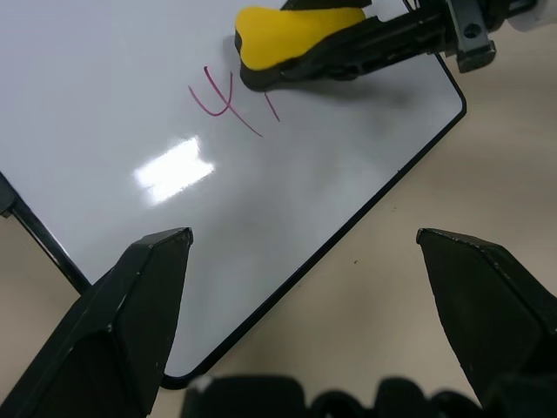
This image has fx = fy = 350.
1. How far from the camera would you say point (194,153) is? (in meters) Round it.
0.17m
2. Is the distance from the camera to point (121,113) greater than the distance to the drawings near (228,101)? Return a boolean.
false
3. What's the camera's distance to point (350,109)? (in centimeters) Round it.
21cm
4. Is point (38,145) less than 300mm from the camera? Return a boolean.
true
